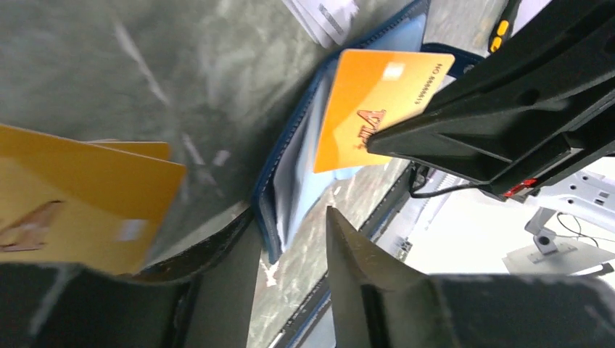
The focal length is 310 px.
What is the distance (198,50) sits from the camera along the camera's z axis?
0.321ft

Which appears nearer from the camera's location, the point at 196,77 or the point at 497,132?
the point at 196,77

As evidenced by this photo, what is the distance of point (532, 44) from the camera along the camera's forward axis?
0.488 ft

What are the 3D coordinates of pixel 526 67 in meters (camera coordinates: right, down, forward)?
(0.107, -0.053, 0.151)

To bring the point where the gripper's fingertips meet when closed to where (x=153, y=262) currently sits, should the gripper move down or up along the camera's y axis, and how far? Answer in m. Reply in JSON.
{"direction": "down", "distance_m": 0.018}

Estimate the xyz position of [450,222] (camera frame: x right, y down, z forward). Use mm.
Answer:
(466, 152, 1009)

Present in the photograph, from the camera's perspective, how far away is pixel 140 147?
0.097 metres

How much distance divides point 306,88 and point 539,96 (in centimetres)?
10.7

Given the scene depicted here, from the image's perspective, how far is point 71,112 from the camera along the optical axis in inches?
3.07

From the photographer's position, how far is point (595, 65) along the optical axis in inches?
5.01

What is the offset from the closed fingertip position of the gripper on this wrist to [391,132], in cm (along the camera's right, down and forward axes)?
(5.4, -4.2, 2.6)

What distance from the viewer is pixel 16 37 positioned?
0.209 feet

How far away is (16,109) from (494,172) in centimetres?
21.6

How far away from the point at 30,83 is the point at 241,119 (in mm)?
69

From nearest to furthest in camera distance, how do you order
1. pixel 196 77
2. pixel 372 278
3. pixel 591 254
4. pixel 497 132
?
pixel 372 278 < pixel 196 77 < pixel 497 132 < pixel 591 254

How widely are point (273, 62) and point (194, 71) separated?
0.123 feet

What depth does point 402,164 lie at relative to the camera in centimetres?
40.6

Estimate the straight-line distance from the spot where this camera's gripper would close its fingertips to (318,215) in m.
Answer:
0.105

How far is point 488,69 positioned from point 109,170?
176mm

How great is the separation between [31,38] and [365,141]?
0.151 m

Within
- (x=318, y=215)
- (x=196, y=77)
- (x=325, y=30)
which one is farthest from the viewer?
(x=318, y=215)

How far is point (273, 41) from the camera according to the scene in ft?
0.398

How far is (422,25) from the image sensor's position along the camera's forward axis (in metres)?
0.185

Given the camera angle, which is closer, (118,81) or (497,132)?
(118,81)

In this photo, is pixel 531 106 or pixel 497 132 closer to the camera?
pixel 531 106

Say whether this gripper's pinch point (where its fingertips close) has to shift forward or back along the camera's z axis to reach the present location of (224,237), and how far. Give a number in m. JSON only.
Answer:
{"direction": "back", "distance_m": 0.049}

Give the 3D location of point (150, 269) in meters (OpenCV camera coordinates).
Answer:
(-0.038, 0.023, 0.075)
